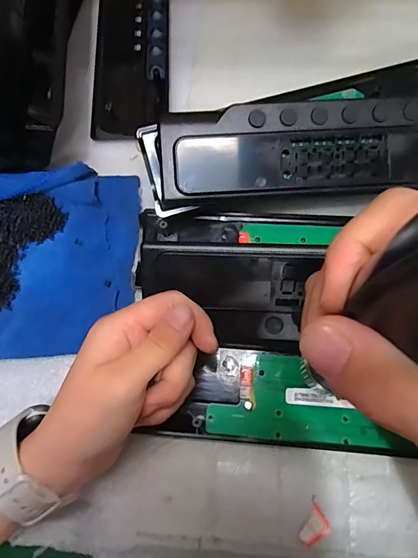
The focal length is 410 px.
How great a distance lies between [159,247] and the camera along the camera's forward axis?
0.883ft

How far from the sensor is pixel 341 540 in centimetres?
26.5

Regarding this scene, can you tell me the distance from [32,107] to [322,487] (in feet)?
1.08

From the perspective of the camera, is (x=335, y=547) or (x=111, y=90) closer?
(x=335, y=547)

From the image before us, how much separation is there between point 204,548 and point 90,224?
24.0 cm

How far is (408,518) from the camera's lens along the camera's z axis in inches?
10.42

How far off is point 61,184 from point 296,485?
277 mm

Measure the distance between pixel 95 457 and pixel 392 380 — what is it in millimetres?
171

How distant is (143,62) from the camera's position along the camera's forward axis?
0.36 m

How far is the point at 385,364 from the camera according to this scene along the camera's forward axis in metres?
0.11

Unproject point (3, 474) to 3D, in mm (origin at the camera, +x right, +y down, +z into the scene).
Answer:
(-108, 102, 215)

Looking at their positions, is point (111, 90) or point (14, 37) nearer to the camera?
point (14, 37)

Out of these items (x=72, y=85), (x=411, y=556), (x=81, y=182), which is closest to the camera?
(x=411, y=556)

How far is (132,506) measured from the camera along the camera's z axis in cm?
27.2

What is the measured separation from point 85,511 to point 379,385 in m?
0.24

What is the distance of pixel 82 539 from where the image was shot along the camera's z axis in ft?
0.88

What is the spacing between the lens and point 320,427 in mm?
272

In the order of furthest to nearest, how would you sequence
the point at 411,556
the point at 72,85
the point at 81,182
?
the point at 72,85
the point at 81,182
the point at 411,556

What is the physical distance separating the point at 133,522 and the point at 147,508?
0.040 ft

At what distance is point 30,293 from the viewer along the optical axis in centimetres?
30.7

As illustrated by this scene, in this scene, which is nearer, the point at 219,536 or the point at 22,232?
the point at 219,536

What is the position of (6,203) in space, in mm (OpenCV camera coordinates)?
(-163, -61, 326)

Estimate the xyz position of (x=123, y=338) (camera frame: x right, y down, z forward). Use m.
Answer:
(-0.048, 0.033, 0.228)
